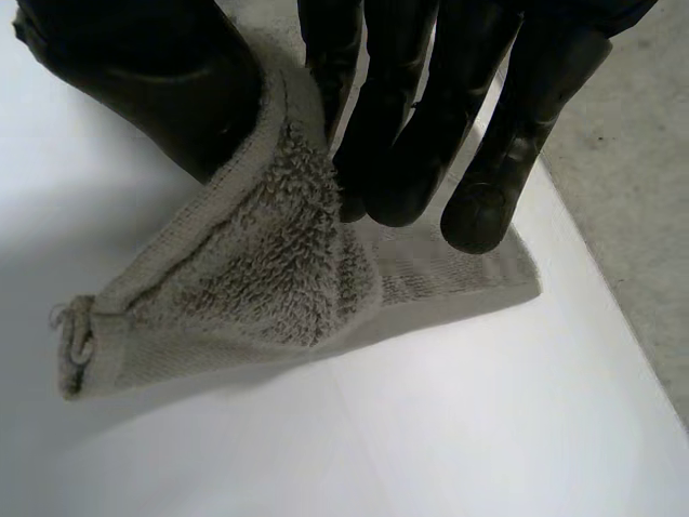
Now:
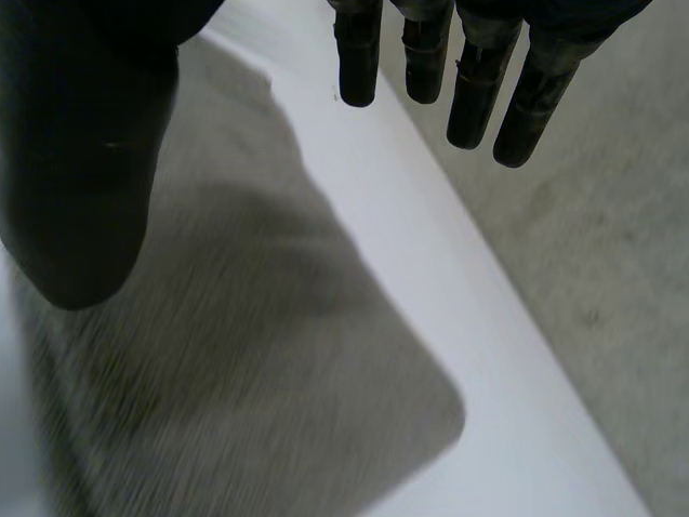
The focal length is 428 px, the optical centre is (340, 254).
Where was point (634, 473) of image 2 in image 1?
[618, 287]
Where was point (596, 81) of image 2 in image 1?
out of view
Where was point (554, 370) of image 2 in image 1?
[550, 193]
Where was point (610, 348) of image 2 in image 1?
[610, 170]
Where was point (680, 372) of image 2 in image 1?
[678, 187]
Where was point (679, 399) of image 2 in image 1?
[672, 214]
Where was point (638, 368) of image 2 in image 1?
[636, 187]
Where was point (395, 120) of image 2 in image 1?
out of view
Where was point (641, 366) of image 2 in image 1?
[639, 184]
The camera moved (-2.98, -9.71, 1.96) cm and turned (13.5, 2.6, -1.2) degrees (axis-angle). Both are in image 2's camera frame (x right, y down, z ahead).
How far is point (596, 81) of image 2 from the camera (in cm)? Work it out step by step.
In image 1: out of view, so can't triangulate
Estimated depth ≈ 59.1 cm
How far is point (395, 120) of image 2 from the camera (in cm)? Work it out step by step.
In image 1: out of view, so can't triangulate
Estimated depth ≈ 67.7 cm
